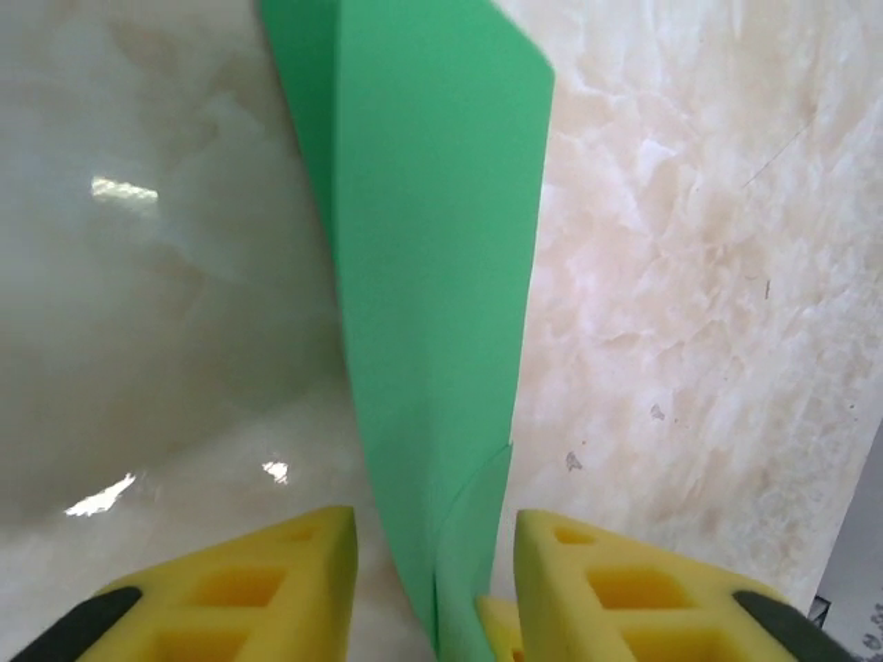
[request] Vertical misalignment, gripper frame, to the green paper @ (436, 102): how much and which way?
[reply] Up 0.066 m.
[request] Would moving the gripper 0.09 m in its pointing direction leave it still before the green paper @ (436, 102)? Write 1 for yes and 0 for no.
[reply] 0
